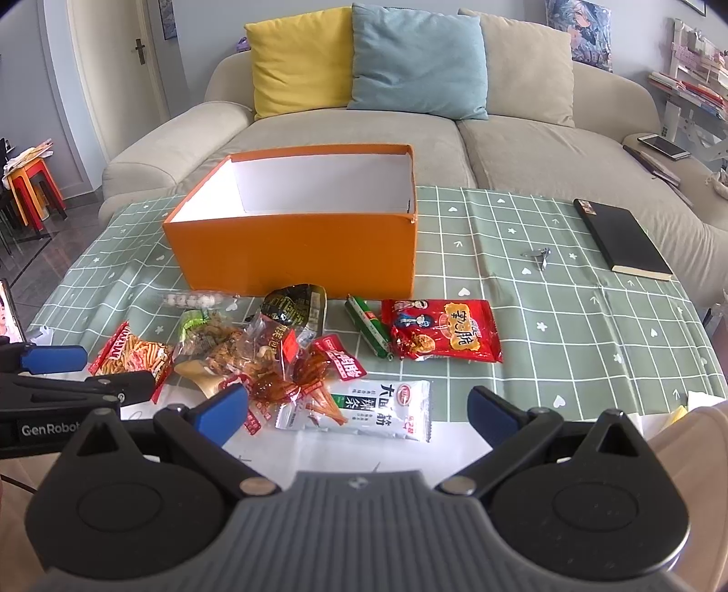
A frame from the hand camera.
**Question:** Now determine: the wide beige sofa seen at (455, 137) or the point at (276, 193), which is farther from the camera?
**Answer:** The wide beige sofa seen at (455, 137)

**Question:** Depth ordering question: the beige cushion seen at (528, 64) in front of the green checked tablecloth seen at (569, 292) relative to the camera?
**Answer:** No

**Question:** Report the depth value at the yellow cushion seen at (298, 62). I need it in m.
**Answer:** 0.926 m

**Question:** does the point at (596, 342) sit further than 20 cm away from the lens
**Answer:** Yes

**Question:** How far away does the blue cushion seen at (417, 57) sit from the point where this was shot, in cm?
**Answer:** 82.9 cm

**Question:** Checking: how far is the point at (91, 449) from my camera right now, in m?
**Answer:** 0.061 m

